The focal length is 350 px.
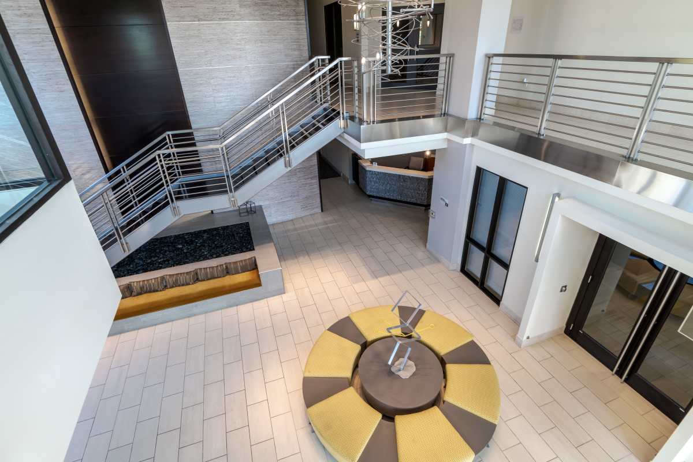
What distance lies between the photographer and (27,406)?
1818 millimetres

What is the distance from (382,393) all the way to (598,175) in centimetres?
312

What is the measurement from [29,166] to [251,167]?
9.96 feet

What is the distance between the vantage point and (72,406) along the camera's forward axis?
89.0 inches

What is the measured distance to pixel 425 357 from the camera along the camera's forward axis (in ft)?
13.1

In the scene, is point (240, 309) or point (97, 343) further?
point (240, 309)

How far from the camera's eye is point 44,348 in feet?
6.72

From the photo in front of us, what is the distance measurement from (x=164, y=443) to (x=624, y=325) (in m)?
5.50

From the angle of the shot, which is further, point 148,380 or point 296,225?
point 296,225

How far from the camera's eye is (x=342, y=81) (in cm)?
509

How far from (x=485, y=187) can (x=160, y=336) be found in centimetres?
541

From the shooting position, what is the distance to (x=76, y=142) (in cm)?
600

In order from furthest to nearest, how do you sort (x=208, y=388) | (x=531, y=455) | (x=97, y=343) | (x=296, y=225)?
(x=296, y=225), (x=208, y=388), (x=531, y=455), (x=97, y=343)

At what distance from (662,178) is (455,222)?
3154mm

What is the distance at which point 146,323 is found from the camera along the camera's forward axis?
537 centimetres

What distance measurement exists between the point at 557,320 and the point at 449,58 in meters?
4.03

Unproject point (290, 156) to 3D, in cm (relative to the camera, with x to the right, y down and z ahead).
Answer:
(-81, -108, 512)

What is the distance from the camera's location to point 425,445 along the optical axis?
312 centimetres

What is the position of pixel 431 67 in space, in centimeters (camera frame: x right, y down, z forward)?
(194, -375, 804)

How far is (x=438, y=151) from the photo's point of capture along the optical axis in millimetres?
6090

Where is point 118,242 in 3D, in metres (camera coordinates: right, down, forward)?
(-3.06, 0.15, 4.71)

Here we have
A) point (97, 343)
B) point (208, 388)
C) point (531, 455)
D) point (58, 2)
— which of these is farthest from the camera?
point (58, 2)

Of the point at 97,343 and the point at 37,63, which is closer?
the point at 97,343
